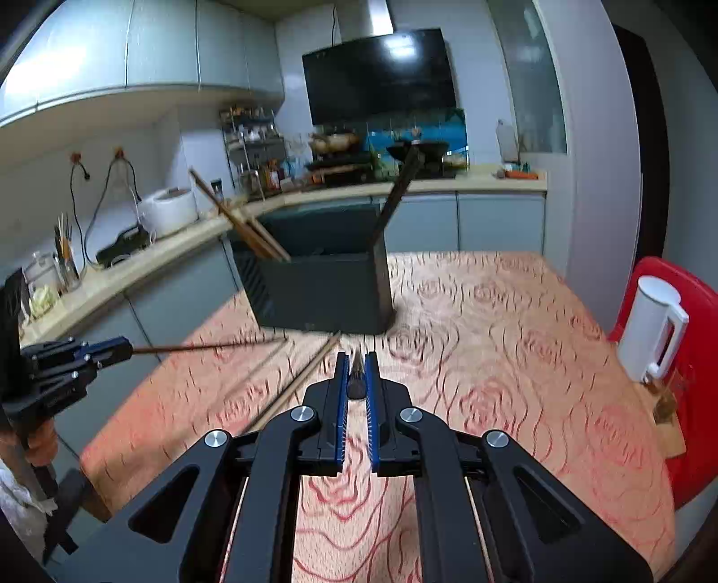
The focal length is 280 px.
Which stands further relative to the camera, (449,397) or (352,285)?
(352,285)

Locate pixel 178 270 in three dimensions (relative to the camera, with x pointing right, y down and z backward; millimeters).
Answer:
(-569, -77, -751)

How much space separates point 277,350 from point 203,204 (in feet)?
3.880

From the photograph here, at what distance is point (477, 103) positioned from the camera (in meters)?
1.187

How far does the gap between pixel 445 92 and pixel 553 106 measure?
715 millimetres

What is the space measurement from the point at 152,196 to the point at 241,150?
0.627m

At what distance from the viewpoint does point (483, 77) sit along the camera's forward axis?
108.9 cm

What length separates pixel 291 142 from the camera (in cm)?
164.3

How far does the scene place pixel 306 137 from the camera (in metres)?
1.605

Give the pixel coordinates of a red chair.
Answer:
(691, 359)

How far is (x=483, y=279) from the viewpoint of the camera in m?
0.455

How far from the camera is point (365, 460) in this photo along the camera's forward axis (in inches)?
8.10

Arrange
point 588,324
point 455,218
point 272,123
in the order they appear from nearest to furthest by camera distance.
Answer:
point 588,324 < point 455,218 < point 272,123

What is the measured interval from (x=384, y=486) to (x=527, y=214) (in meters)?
1.130

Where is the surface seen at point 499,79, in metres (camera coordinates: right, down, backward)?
(0.819, -1.230, -1.056)

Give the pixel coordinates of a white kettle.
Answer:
(651, 328)

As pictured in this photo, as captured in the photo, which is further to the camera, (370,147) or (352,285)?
(370,147)

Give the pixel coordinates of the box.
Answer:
(323, 287)

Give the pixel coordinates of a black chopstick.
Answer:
[357, 366]

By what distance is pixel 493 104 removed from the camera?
115.7 cm

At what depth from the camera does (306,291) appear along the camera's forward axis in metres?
0.359
